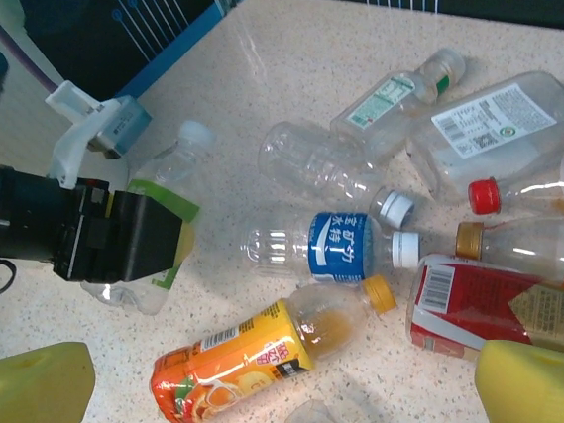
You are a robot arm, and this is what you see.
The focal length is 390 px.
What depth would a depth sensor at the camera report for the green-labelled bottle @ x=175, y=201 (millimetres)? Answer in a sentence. The estimated depth of the green-labelled bottle @ x=175, y=201 from the camera is 303 mm.
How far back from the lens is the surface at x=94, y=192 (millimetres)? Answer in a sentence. From where the picture was taken, the surface at x=94, y=192 is about 244 mm away.
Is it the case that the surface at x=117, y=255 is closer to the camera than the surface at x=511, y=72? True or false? true
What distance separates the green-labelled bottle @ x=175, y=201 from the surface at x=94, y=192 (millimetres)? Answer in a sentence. Going straight from the green-labelled bottle @ x=175, y=201 to the surface at x=94, y=192 covers 69 mm.
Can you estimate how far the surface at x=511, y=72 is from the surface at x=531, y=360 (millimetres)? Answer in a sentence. In the real scene, the surface at x=531, y=360 and the surface at x=511, y=72 are separated by 459 mm, point to point.
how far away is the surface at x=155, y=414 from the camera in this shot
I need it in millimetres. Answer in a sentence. The range from the camera to the surface at x=155, y=414 is 348 mm.
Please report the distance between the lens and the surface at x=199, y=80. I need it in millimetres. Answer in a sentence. The camera sees the surface at x=199, y=80 at a depth of 625 mm.
